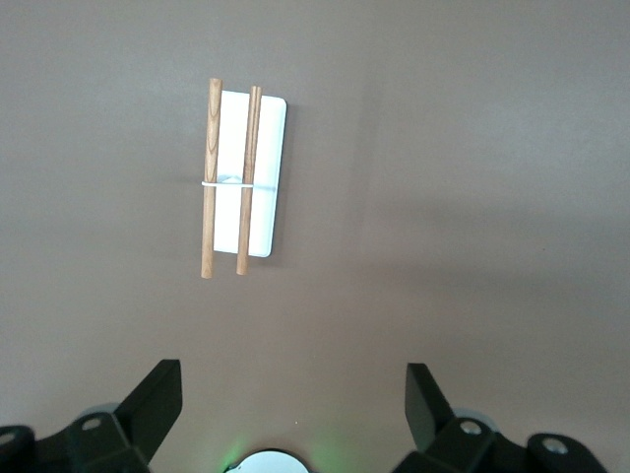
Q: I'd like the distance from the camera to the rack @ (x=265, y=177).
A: 22.3 in.
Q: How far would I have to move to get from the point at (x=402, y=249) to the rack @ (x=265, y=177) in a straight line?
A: 9.3 in.
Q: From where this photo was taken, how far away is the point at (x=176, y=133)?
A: 22.2 in.
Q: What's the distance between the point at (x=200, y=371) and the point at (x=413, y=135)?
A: 20.3 in.
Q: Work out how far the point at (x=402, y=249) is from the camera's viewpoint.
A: 23.3 in.
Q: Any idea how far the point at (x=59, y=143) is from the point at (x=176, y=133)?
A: 7.2 in.
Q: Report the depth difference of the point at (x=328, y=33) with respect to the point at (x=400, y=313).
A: -3.3 in.
